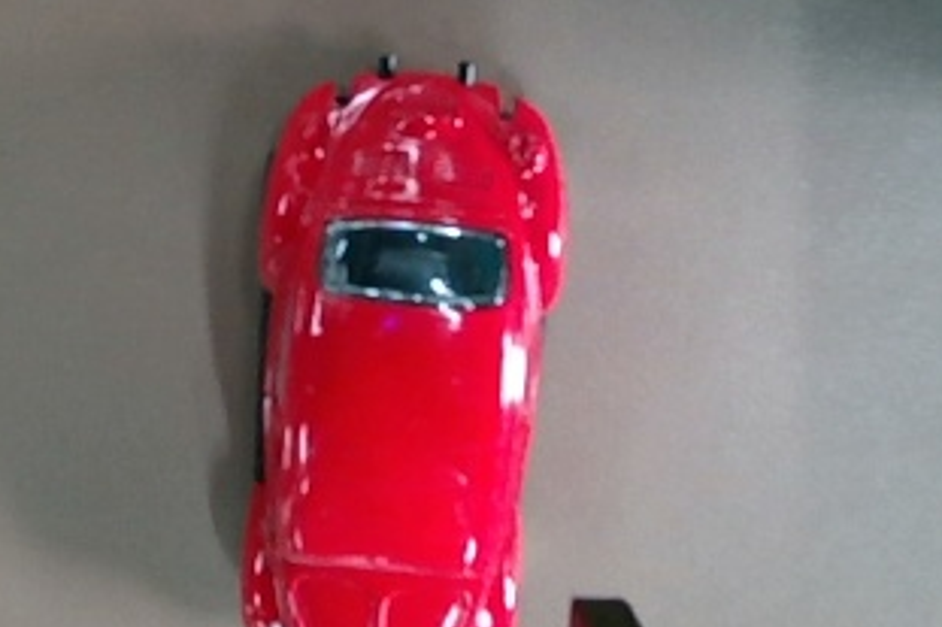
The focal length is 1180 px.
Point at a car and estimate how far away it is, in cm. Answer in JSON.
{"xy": [416, 204], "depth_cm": 16.4}
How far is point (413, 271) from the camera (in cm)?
16.3
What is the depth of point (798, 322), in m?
0.193
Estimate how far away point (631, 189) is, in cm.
18.7
